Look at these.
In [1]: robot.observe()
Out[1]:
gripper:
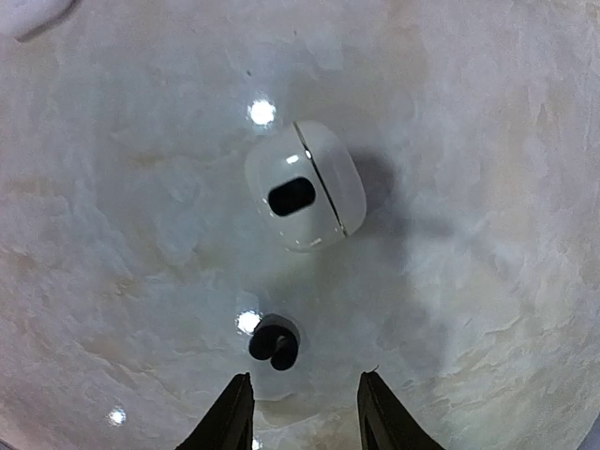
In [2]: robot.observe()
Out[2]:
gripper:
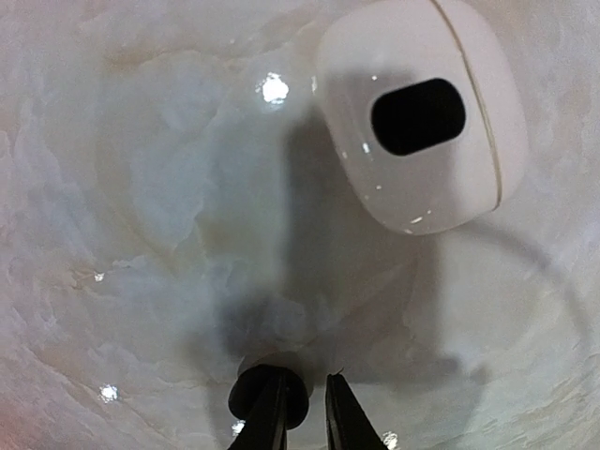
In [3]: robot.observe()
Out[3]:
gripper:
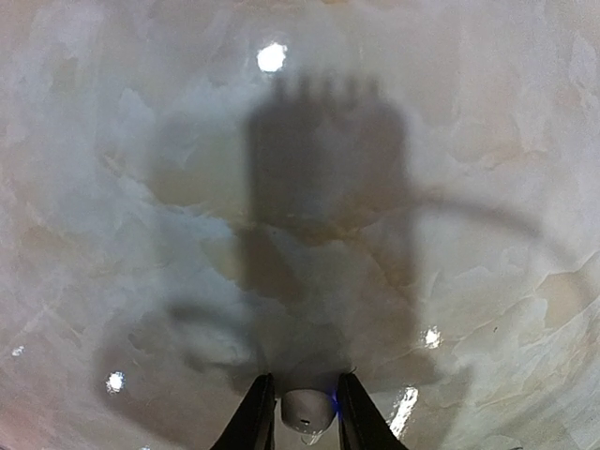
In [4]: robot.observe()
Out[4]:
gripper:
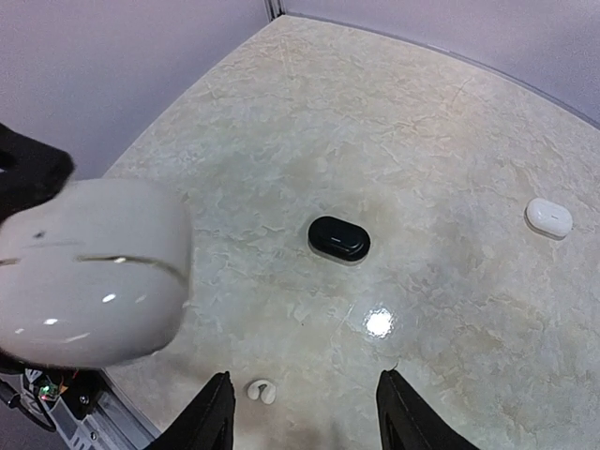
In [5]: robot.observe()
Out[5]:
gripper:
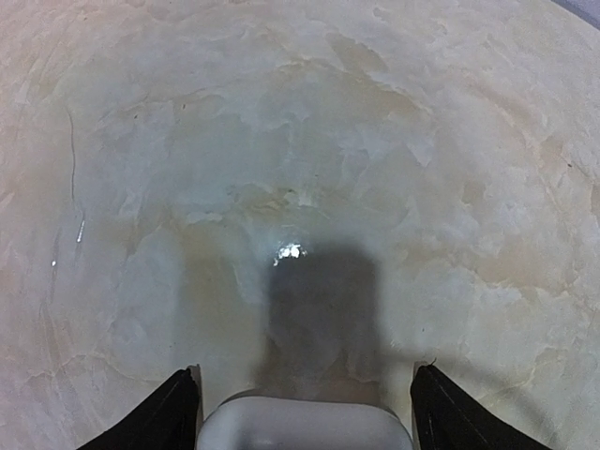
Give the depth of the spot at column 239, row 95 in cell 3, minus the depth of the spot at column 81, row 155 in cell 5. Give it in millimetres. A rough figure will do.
-47 mm
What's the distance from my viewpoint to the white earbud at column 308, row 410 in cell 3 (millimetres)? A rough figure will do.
88 mm
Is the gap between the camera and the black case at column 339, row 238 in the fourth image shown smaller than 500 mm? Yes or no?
Yes
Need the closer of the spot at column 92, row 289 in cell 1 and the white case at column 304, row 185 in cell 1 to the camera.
The white case at column 304, row 185 in cell 1
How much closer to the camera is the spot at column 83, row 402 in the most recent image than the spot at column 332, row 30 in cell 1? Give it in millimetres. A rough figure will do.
37 mm
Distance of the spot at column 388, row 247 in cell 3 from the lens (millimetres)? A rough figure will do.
78 mm
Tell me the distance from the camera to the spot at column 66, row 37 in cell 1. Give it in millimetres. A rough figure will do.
130 mm
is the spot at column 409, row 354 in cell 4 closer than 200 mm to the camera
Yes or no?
No
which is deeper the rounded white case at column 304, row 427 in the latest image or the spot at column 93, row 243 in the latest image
The spot at column 93, row 243 in the latest image
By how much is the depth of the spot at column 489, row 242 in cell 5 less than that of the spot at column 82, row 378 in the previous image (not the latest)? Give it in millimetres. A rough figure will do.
187 mm
